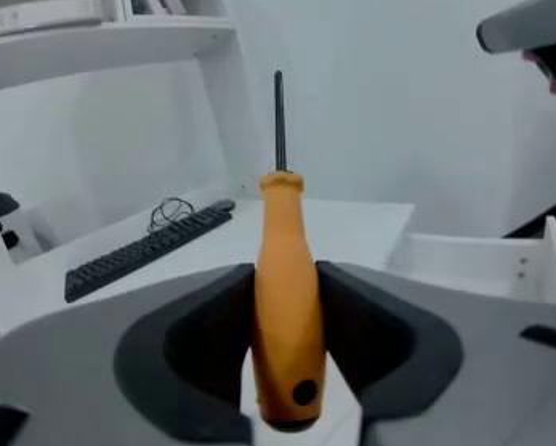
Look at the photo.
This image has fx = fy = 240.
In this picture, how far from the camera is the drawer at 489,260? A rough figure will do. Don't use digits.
thirty-five centimetres
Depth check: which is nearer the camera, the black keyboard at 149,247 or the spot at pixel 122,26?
the spot at pixel 122,26
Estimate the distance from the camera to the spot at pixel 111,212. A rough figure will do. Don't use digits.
ninety-seven centimetres
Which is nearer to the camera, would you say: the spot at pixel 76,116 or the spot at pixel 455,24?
the spot at pixel 455,24
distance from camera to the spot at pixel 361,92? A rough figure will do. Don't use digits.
seventy-four centimetres
